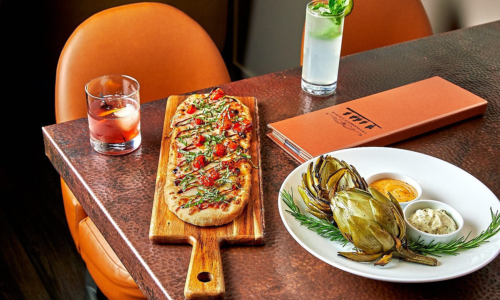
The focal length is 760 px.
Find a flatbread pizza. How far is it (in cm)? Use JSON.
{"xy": [209, 159], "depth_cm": 106.2}
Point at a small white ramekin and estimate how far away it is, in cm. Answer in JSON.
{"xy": [432, 236], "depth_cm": 90.3}
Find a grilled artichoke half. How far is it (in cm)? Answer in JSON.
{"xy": [373, 227], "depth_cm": 86.9}
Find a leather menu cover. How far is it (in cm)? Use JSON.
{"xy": [376, 118], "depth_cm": 117.9}
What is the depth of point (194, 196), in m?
0.988
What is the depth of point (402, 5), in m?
1.712
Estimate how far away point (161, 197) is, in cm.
100.1
